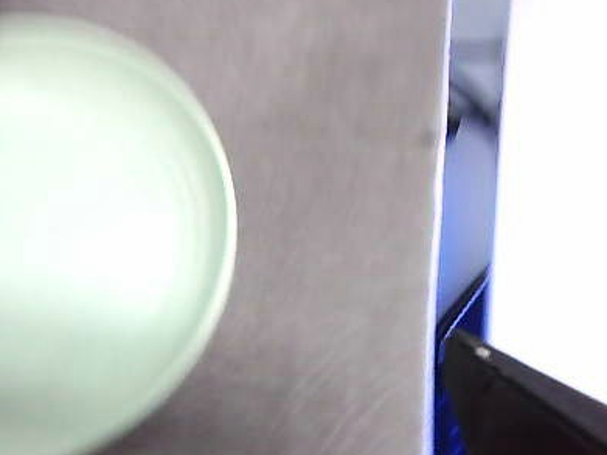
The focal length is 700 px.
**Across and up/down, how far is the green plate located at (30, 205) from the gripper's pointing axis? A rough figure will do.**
Shift 79 mm left and 34 mm down.

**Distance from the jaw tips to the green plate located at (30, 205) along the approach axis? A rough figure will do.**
The green plate located at (30, 205): 179 mm.

